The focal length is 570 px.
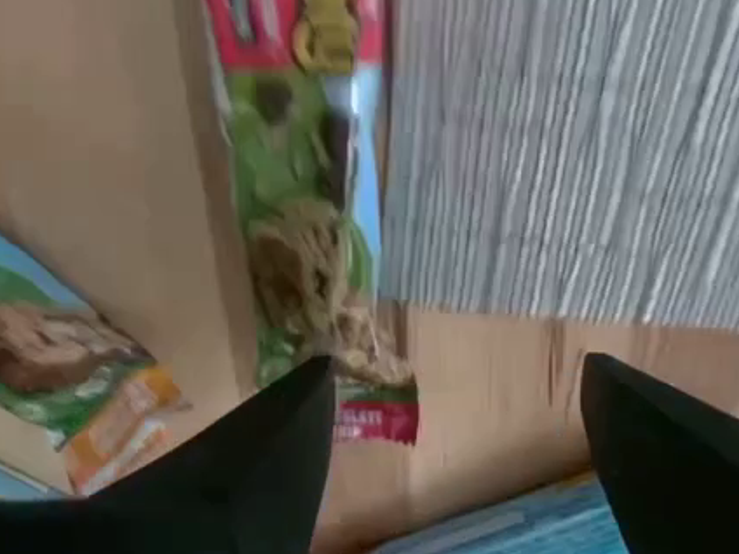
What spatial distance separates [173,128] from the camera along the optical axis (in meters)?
0.12

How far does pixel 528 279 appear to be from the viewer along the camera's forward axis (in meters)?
0.13

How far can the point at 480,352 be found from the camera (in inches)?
5.44

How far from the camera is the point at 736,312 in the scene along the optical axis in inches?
5.05

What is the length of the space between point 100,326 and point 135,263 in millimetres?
18

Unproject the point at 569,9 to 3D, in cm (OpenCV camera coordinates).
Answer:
(3.8, -5.1, 10.5)

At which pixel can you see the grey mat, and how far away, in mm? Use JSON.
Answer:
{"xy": [675, 140], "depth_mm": 113}

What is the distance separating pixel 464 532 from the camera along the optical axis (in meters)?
0.16

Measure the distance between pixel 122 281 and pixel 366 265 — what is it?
6.1 cm

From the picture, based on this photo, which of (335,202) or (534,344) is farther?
(534,344)

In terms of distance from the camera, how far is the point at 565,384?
140 millimetres

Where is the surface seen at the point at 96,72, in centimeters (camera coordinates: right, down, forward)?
(-5.4, -4.1, 11.6)

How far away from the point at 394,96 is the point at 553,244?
47 millimetres

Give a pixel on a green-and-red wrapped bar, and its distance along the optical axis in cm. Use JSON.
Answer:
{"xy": [295, 173], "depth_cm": 10.5}

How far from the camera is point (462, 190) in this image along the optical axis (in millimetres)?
121

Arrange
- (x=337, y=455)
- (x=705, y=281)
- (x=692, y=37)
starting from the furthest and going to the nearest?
(x=337, y=455) → (x=705, y=281) → (x=692, y=37)

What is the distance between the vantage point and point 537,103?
11.3 centimetres

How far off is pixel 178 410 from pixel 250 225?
66mm

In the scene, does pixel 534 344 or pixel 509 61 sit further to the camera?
pixel 534 344
